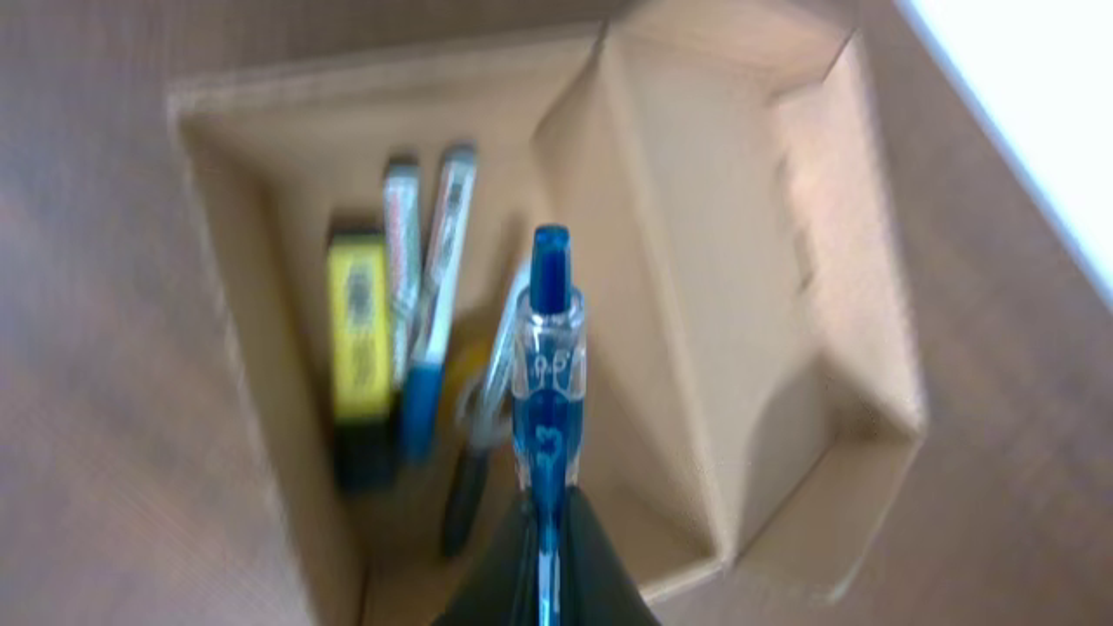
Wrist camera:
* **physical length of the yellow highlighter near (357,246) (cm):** 11.4
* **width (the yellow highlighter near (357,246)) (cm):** 2.4
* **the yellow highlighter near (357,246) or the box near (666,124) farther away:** yellow highlighter
